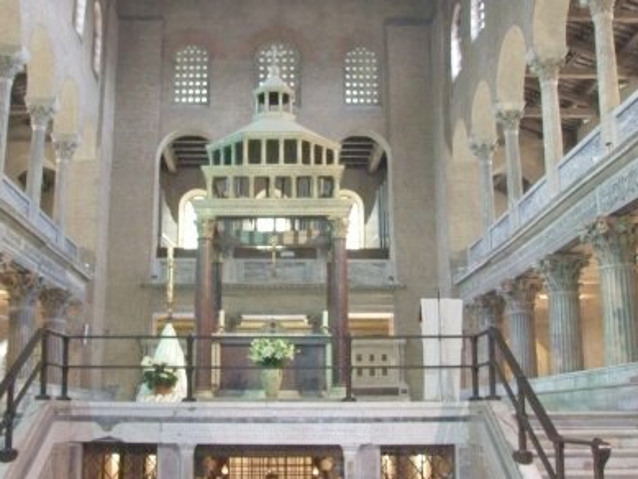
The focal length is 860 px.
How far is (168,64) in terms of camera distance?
2953 centimetres

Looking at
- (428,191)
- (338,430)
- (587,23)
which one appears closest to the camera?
(338,430)

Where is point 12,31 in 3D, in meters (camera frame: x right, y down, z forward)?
(-6.96, -4.71, 19.43)

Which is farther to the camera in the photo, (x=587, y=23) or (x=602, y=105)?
(x=587, y=23)

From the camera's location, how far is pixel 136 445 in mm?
10775

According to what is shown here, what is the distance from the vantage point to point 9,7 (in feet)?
62.7

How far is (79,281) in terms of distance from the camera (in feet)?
83.0

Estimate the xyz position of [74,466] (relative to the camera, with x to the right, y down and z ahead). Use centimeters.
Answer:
(-298, 277, 1032)

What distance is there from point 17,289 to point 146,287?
21.8 ft

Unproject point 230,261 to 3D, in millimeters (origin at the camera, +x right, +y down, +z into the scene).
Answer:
(-2867, 718, 27814)

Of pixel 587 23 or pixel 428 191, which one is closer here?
pixel 587 23

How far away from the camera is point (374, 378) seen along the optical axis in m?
25.3

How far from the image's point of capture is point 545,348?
34352 mm

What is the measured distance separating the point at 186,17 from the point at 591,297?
17103 millimetres

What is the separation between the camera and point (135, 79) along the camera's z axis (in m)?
29.2

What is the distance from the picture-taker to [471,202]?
27.2 metres

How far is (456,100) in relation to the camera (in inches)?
1057

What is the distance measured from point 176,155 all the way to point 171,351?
1515 cm

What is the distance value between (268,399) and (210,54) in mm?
19055

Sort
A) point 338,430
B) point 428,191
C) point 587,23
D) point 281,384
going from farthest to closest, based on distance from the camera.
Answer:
1. point 428,191
2. point 587,23
3. point 281,384
4. point 338,430

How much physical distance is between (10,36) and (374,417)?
13561 mm

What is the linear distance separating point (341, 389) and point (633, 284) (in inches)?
229
